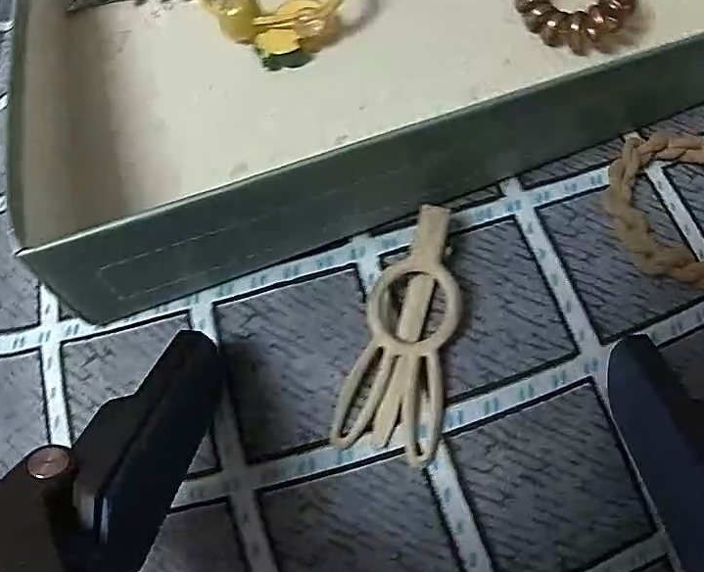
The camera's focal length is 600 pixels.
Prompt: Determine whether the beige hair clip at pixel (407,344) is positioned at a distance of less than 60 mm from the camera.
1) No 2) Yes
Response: 1) No

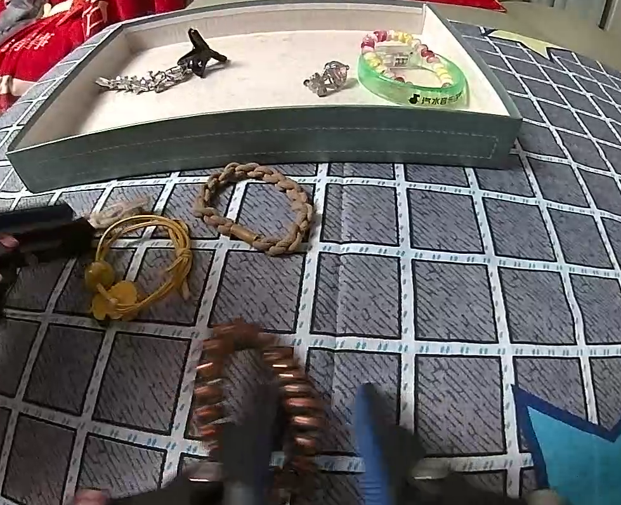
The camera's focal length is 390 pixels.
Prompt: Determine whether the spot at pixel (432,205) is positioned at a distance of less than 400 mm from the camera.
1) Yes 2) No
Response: 1) Yes

